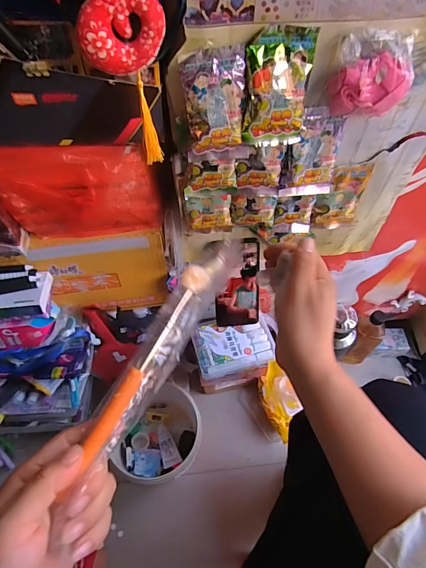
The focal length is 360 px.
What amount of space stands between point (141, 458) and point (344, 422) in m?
0.548

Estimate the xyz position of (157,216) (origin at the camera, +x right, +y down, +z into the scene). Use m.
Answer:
(-0.083, -0.101, 0.539)

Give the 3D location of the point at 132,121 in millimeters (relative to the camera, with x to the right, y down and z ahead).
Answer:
(-87, -176, 389)

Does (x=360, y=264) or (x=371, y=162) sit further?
(x=360, y=264)

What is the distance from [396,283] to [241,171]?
1.558ft

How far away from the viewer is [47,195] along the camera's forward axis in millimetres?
462

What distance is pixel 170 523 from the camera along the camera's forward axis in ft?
2.368

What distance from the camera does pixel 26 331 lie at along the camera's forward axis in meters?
0.581

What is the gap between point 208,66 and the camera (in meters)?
0.350

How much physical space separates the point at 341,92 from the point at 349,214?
20.3 cm

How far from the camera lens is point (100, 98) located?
0.356 m

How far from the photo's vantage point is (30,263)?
56.8 cm

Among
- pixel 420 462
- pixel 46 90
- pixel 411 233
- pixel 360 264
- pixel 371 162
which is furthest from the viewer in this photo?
pixel 360 264

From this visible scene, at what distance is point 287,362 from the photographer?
326 mm

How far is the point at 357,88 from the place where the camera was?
35.3cm

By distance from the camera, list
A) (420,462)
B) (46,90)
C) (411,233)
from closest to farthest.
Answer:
1. (420,462)
2. (46,90)
3. (411,233)

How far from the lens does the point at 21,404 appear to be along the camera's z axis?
0.620 m

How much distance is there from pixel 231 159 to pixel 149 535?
717mm

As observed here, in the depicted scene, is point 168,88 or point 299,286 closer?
point 299,286

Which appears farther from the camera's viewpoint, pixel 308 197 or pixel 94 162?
pixel 308 197

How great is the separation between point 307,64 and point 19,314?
0.513 metres

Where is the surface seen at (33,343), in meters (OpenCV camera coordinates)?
(-0.300, 0.100, 0.598)

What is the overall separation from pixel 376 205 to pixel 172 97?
0.337 metres
